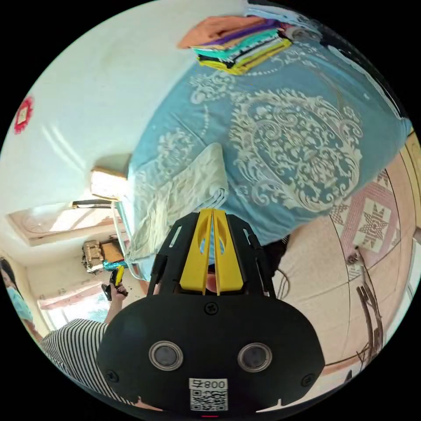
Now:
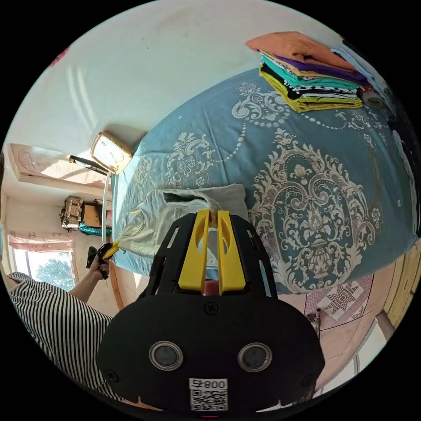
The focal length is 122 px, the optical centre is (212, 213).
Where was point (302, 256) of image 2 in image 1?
[301, 172]
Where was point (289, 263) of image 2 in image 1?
[293, 184]
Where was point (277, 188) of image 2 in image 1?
[250, 132]
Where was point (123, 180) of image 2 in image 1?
[127, 202]
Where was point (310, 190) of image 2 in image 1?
[277, 119]
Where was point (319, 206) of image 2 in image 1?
[292, 127]
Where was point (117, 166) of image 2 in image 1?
[117, 194]
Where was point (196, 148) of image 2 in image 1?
[176, 141]
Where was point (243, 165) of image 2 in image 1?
[216, 131]
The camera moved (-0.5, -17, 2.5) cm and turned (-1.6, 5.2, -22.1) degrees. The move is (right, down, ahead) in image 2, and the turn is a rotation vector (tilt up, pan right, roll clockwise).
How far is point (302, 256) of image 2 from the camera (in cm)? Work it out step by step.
Same point in image 1: (301, 172)
Lens distortion: too large to triangulate
Depth: about 32.4 cm
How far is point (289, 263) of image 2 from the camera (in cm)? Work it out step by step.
Same point in image 1: (293, 184)
Lens distortion: too large to triangulate
Depth: about 34.3 cm
